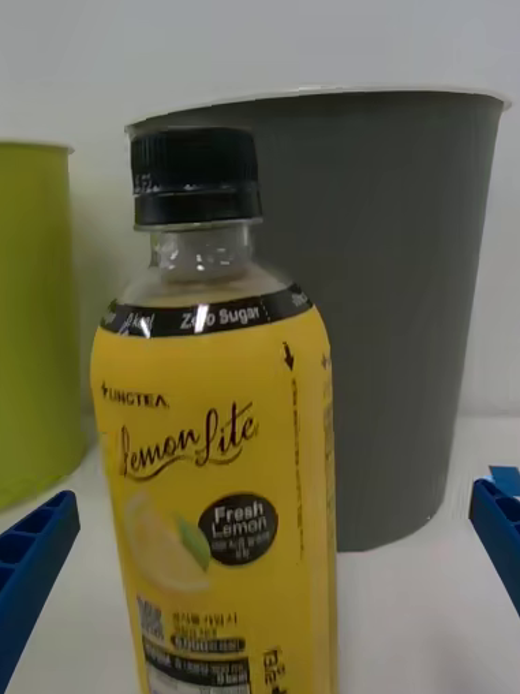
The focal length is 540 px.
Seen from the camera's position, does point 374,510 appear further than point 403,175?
Yes

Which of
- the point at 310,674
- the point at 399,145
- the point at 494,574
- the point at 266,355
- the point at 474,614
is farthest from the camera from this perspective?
the point at 494,574

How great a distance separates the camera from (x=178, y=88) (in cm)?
40.1

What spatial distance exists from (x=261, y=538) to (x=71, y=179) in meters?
0.392

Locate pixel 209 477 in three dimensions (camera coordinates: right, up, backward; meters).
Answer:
(-0.011, -0.029, -0.120)

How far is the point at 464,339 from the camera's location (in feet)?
0.971

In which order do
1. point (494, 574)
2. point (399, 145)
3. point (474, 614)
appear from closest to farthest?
1. point (399, 145)
2. point (474, 614)
3. point (494, 574)

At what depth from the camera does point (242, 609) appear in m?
0.131

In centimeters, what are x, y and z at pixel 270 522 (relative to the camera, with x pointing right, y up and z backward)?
(0.3, -4.2, -12.7)

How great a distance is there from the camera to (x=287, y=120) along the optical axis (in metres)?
0.210

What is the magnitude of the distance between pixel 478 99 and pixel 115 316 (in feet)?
0.622

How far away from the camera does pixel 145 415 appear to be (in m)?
0.118

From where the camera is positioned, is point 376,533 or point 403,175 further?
point 376,533

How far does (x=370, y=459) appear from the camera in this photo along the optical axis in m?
0.273

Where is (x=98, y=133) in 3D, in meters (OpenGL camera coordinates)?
(-0.127, 0.168, -0.422)

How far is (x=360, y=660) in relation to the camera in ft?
0.735

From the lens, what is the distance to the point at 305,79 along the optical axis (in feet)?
1.262

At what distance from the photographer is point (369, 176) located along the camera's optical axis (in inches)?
8.65

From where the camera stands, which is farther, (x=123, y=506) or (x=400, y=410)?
(x=400, y=410)

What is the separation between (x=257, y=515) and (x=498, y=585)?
194 millimetres

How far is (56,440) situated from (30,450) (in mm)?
21

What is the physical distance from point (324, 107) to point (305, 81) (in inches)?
8.04

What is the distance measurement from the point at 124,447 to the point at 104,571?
19.9cm
